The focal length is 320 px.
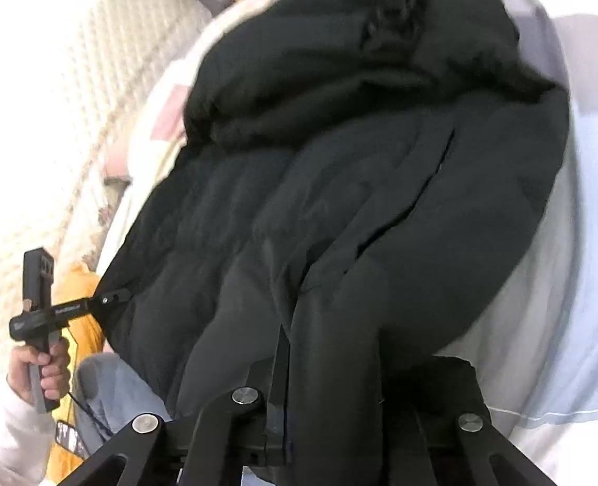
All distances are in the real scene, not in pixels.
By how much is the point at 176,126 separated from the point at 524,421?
0.836 meters

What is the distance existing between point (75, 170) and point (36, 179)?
137 millimetres

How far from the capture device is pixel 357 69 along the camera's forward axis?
24.5 cm

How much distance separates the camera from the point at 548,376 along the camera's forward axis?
0.476ft

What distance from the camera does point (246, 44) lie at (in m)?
0.290

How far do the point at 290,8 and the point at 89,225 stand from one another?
0.923m

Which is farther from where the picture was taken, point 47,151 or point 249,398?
point 47,151

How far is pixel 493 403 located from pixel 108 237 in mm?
1040

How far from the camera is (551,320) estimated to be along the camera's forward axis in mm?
157

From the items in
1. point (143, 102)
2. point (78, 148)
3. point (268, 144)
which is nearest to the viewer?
point (268, 144)

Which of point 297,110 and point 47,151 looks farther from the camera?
point 47,151

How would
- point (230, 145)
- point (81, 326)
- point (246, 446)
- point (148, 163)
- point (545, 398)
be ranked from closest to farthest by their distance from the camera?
1. point (246, 446)
2. point (545, 398)
3. point (230, 145)
4. point (81, 326)
5. point (148, 163)

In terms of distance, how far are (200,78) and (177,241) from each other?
0.702ft

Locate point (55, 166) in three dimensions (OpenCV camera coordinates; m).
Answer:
(-0.750, -0.241, 0.762)

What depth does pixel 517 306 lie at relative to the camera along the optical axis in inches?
6.90

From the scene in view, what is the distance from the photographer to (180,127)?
71.8 centimetres

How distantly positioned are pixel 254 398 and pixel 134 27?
1284 mm

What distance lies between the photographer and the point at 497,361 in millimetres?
172

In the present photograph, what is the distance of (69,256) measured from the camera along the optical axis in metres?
0.830

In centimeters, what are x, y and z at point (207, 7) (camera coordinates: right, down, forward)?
(-39.9, -103.6, 108.9)

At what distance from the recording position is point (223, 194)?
1.210 ft

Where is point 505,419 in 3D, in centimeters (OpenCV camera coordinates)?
(13.6, 11.6, 15.6)

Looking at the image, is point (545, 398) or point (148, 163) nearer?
point (545, 398)
